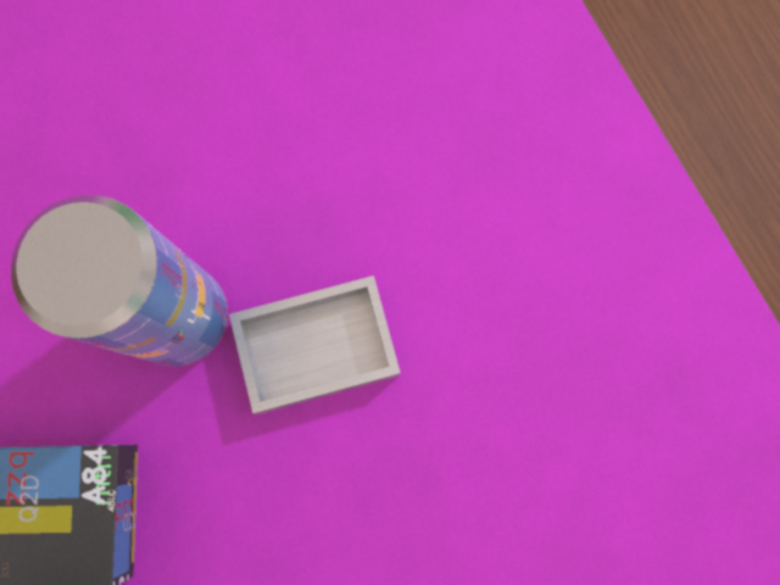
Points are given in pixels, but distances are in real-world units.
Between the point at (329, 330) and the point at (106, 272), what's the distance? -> 0.147 metres
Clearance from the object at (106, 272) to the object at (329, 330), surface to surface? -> 0.004 metres
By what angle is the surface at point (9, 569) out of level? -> 0 deg
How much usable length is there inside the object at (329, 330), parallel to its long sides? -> 0.066 metres
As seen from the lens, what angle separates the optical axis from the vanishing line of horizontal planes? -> 80 deg
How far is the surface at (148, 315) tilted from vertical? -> 0 deg
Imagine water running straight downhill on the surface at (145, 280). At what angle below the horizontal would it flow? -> 45 deg
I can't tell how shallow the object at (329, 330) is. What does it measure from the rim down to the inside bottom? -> 0.015 metres
